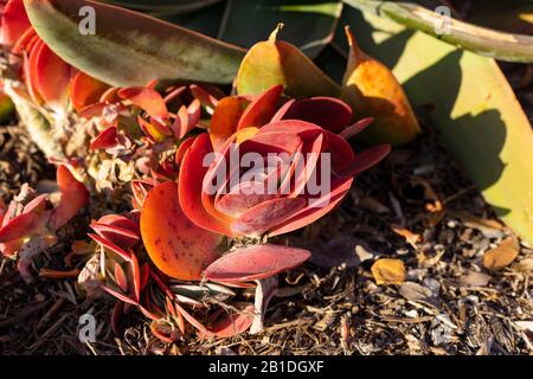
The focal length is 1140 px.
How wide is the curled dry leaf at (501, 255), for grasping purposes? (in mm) 17 mm.
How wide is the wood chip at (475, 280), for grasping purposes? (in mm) 12 mm.
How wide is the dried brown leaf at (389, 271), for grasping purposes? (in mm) 20 mm.
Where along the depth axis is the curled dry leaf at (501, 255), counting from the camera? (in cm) 95.0 cm.
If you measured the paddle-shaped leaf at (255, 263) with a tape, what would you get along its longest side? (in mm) 79 mm.
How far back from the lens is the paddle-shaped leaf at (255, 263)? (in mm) 853 mm.
